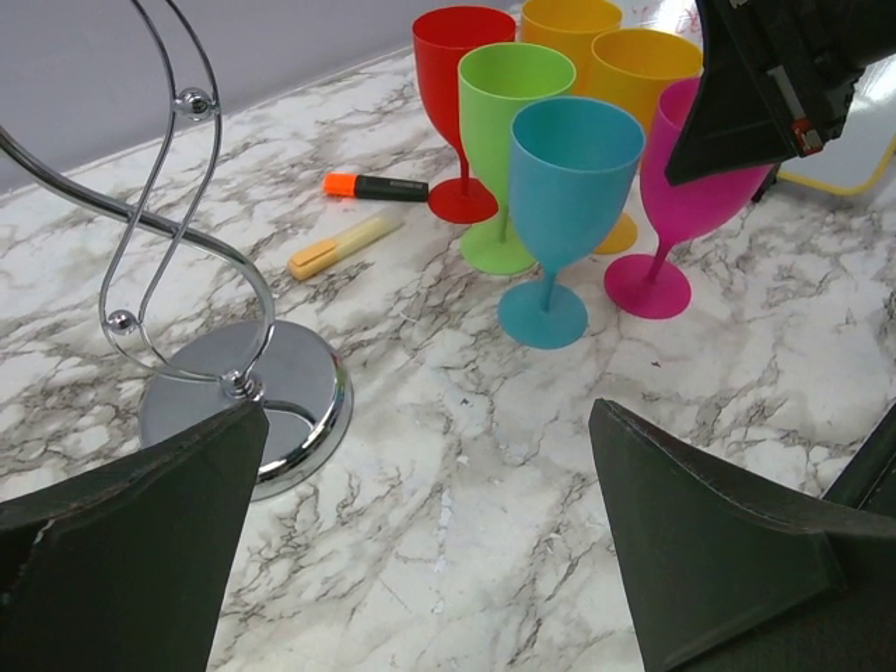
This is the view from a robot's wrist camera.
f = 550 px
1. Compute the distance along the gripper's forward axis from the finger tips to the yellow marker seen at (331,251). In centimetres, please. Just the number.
30
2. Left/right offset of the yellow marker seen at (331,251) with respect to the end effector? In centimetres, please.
10 left
